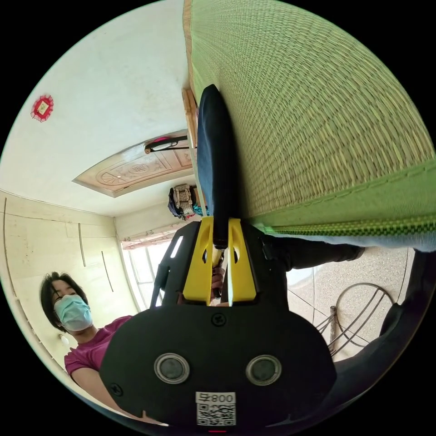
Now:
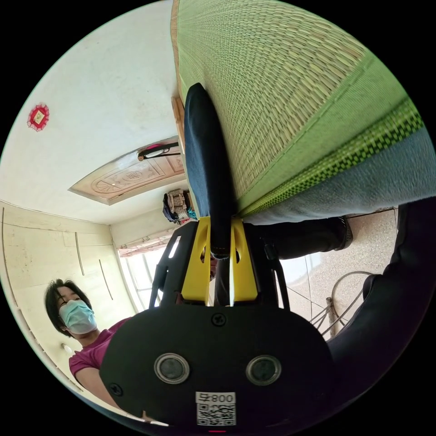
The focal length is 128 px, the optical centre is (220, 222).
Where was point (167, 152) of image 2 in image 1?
[175, 146]
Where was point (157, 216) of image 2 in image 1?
[162, 210]
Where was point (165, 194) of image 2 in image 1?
[172, 189]
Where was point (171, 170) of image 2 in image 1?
[179, 164]
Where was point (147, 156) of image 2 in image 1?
[154, 148]
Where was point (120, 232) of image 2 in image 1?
[124, 225]
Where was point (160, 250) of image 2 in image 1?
[163, 245]
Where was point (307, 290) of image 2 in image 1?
[311, 297]
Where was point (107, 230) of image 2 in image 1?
[111, 222]
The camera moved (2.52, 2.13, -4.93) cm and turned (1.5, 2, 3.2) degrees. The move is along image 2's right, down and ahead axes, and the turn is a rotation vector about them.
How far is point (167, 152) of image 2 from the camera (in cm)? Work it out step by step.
Match in image 1: (175, 146)
Lens distortion: too large to triangulate
Depth by eye ≈ 152.5 cm
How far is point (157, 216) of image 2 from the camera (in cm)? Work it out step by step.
Match in image 1: (162, 210)
Lens distortion: too large to triangulate
Depth by eye ≈ 372.7 cm
